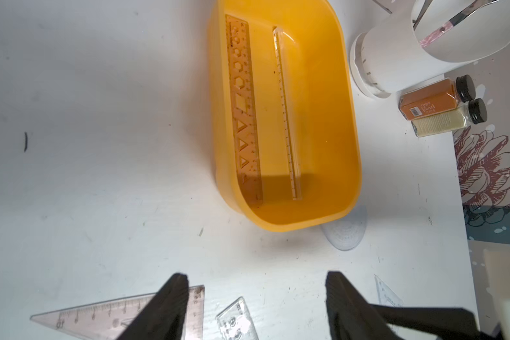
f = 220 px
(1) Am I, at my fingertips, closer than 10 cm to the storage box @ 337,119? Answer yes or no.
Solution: no
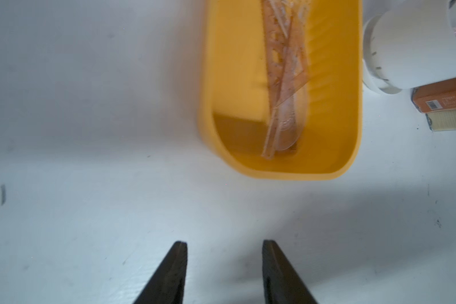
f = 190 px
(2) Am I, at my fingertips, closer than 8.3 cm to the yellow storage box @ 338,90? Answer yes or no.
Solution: no
